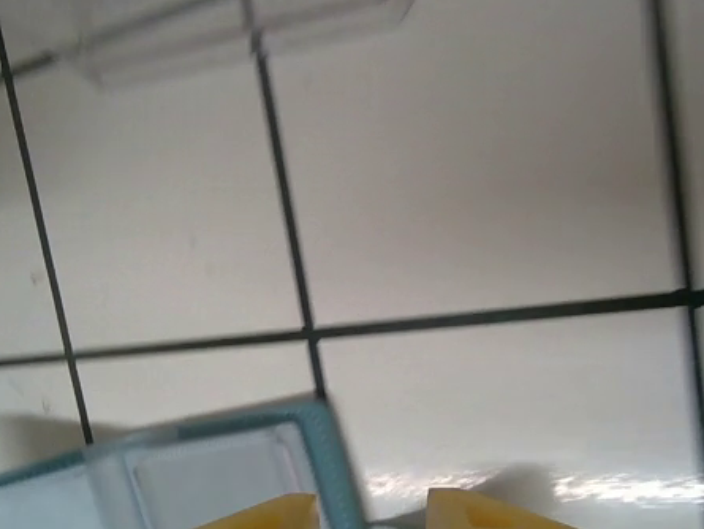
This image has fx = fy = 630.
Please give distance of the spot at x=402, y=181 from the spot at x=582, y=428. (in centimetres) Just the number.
7.8
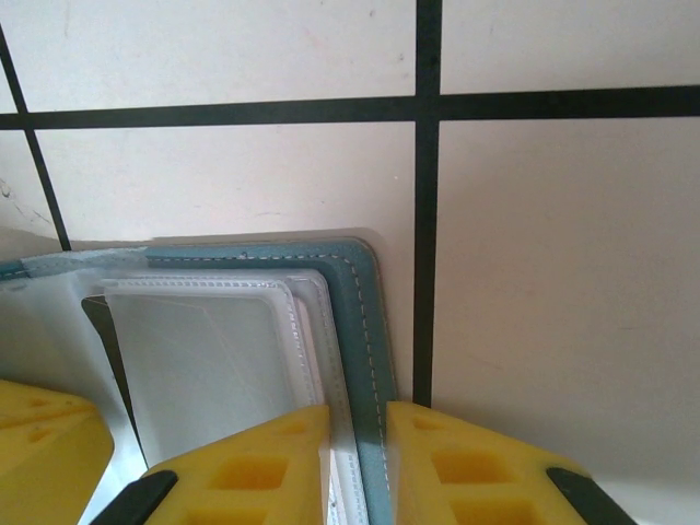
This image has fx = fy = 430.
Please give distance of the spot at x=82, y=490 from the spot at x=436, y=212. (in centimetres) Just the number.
11.4
